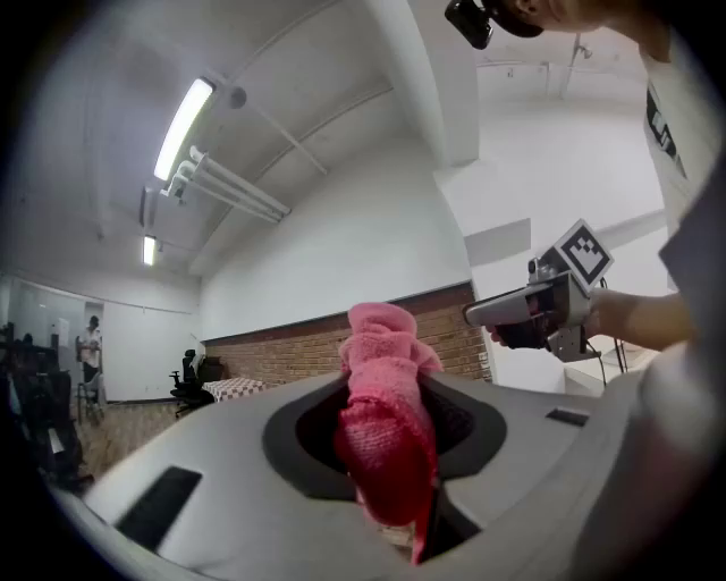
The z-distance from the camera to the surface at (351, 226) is 1.42 m.
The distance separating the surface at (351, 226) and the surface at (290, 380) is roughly 1.72 m.
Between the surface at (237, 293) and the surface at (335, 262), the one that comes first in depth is the surface at (335, 262).
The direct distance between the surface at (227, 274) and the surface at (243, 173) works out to 1.77 m.
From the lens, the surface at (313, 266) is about 1.54 m away.
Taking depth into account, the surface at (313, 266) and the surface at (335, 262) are 0.25 m apart.
